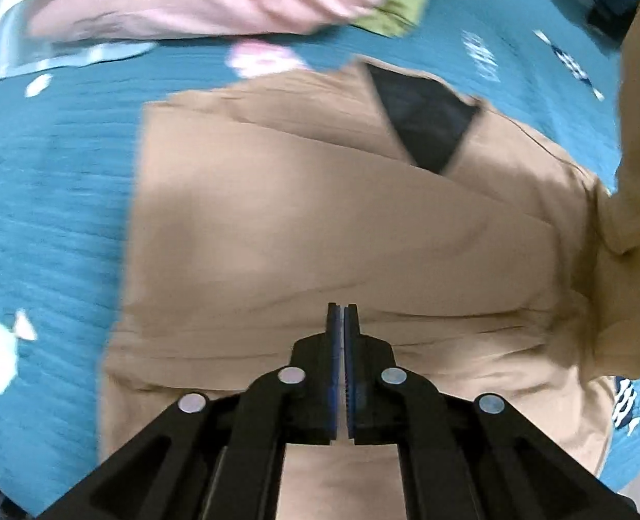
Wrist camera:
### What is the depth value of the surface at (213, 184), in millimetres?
About 207 mm

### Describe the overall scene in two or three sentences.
A tan garment with a dark patch at its collar is spread out on a blue, patterned fabric surface. A black two-fingered gripper reaches in from the bottom of the picture. Pink and green fabric items lie along the top edge.

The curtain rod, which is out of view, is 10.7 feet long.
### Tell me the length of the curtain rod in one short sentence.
The curtain rod is 10.7 feet long.

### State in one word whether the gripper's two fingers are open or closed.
Closed

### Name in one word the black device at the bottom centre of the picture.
Gripper

